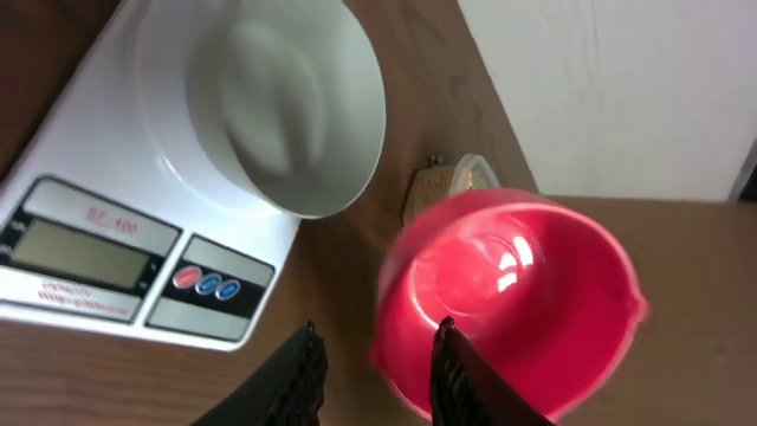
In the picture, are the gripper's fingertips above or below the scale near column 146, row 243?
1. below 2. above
1. below
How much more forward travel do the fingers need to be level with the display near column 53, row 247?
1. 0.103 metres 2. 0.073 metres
2. 0.073 metres
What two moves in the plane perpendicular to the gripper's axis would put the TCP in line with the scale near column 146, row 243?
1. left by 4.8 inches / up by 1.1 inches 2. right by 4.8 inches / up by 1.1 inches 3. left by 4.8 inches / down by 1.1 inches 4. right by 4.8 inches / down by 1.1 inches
3. left by 4.8 inches / down by 1.1 inches
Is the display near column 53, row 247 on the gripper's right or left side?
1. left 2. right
1. left
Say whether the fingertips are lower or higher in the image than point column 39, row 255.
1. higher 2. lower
2. lower
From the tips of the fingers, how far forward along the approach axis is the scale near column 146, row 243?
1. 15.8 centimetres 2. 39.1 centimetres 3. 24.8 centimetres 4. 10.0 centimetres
4. 10.0 centimetres
